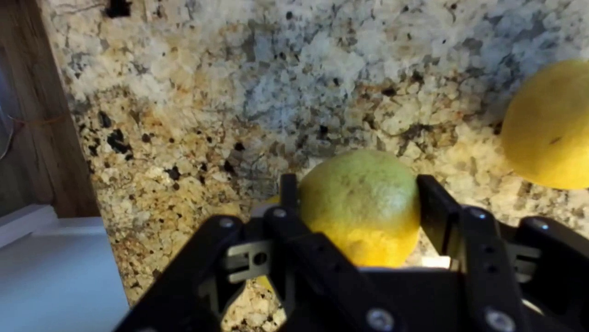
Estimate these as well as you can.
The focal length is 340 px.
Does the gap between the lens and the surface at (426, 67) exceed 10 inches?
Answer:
No
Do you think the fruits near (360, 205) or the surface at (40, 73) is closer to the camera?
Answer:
The fruits near (360, 205)
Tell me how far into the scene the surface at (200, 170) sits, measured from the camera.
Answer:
Approx. 9.8 inches
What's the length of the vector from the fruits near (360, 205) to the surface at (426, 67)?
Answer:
Approx. 4.0 inches
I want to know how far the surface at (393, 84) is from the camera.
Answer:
Approx. 7.9 inches
